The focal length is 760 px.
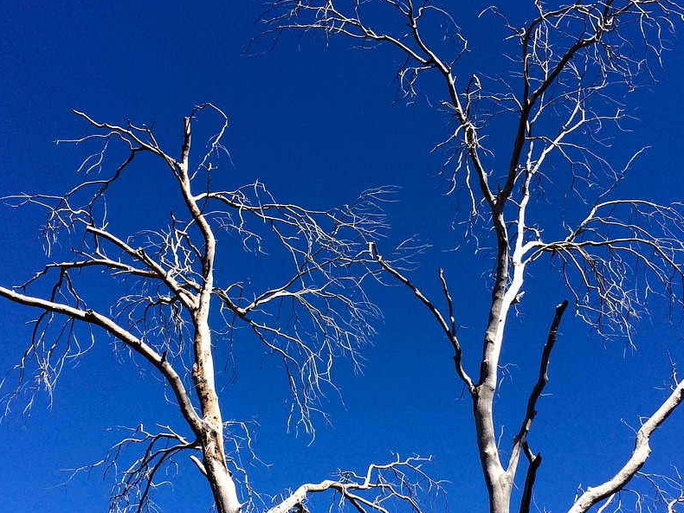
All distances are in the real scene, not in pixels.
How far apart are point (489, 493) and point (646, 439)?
0.85 meters

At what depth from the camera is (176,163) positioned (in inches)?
195

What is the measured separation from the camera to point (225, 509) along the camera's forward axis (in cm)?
402

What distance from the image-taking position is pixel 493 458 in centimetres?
397

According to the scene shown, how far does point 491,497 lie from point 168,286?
2347 mm

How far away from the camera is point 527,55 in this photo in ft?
14.3

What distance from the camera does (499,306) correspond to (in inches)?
171

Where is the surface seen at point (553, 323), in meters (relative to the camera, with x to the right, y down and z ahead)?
(0.92, 0.29, 3.29)

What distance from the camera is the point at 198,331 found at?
4571 mm

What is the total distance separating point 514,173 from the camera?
4382 mm

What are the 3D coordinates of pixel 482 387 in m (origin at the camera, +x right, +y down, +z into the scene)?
(0.78, 0.73, 4.16)

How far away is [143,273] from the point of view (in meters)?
4.82

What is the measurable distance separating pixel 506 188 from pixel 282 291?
1727 millimetres

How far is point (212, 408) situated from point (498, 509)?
1.69 m

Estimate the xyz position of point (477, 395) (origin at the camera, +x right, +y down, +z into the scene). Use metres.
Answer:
(0.75, 0.77, 4.16)

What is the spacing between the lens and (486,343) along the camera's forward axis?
14.0 ft

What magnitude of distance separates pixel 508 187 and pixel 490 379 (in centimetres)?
112

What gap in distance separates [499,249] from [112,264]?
235 cm
